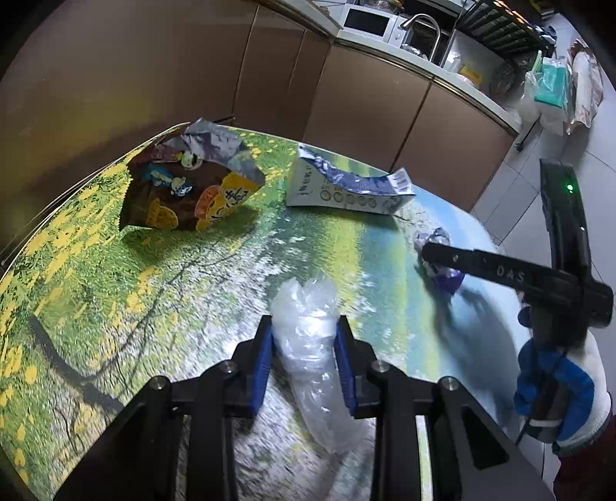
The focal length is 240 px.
Need depth of the crushed blue-and-white milk carton from the camera. In centimeters, please.
about 20.8 cm
Locate the table with one point.
column 192, row 278
The purple wrapper — depth? In centimeters, please.
about 18.7 cm
Give the pixel coordinates of the brown snack bag.
column 189, row 185
Checking: how far is the spot at pixel column 342, row 228 from the spot at pixel column 106, row 258? In centimeters, please.
about 20.5 cm
